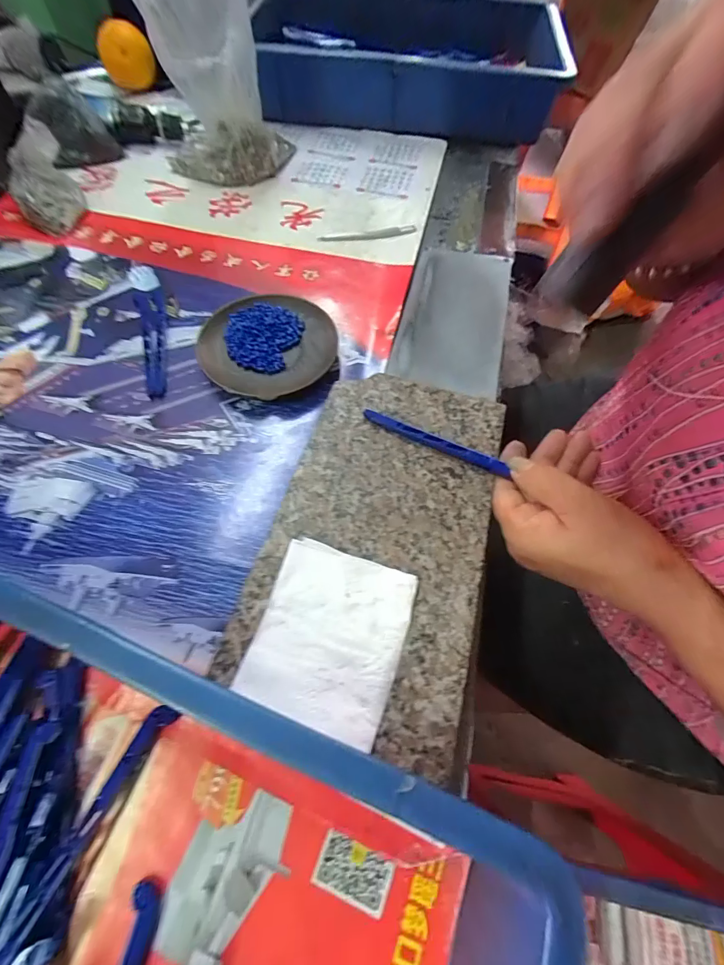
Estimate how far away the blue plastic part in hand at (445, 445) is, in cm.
27.8
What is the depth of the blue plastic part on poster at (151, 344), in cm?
34.9
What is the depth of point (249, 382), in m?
0.331
